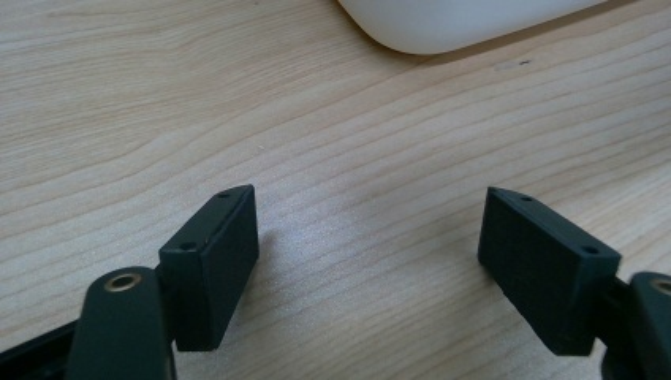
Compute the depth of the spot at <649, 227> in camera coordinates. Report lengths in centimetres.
About 11.0 centimetres

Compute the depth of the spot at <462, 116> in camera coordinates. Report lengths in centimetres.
About 13.2 centimetres

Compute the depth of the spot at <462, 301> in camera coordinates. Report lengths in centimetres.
About 9.9 centimetres

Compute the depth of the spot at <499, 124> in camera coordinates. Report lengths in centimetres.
About 13.0 centimetres

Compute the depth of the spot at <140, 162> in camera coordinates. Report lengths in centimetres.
About 12.1 centimetres

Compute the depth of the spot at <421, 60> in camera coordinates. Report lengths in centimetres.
About 14.7 centimetres

